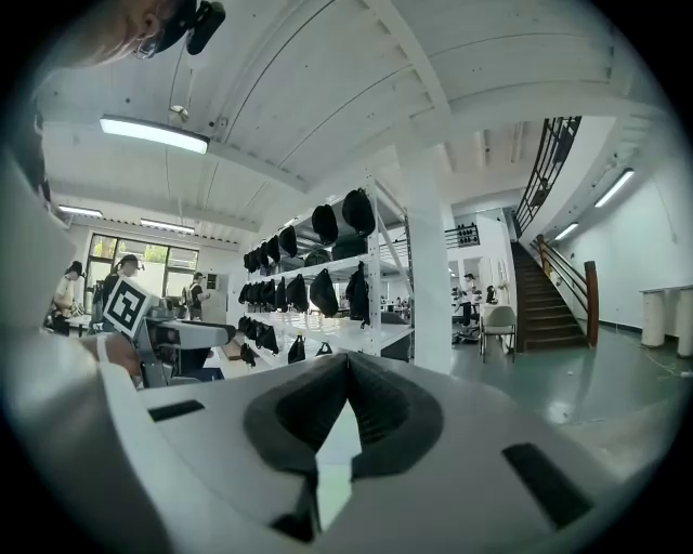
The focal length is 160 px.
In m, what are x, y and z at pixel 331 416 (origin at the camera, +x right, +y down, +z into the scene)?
(-0.009, 0.089, 0.083)

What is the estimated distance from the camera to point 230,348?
2.965 m

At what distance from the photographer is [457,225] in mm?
5495

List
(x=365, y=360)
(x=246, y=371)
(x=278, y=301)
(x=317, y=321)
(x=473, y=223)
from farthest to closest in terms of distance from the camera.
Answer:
(x=473, y=223) > (x=246, y=371) > (x=317, y=321) > (x=278, y=301) > (x=365, y=360)

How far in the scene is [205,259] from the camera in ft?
12.434

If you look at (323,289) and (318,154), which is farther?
(318,154)

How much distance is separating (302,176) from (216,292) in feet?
12.928

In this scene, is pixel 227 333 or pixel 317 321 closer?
pixel 227 333

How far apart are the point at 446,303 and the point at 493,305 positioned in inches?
64.07

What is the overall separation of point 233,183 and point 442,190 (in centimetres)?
619.4

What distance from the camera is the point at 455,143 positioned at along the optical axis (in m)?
3.191

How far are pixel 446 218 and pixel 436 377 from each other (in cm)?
725.4

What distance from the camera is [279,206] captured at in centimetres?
263.7

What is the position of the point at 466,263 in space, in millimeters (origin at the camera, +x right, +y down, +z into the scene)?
(3832, -355, 4526)

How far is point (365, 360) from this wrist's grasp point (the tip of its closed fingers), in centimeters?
2.4

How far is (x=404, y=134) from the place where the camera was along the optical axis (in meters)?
1.149

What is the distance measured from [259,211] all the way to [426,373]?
3.562 m

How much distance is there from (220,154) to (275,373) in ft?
7.349

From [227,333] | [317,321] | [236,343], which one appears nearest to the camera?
[227,333]

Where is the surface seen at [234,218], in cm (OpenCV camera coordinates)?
(-241.6, -122.5, 302.5)

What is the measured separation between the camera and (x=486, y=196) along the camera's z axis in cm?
449.5

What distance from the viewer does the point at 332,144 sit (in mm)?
1488

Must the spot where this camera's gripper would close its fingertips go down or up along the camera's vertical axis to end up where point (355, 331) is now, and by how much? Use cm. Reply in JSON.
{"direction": "down", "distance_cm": 30.1}

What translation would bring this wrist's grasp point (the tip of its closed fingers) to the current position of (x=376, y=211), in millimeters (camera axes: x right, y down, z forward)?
(153, -360, 649)

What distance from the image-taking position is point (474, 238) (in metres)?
4.932

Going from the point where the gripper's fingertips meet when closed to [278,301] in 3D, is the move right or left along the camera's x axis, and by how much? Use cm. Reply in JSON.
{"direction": "left", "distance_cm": 50.8}

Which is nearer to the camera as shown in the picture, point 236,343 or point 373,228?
point 373,228
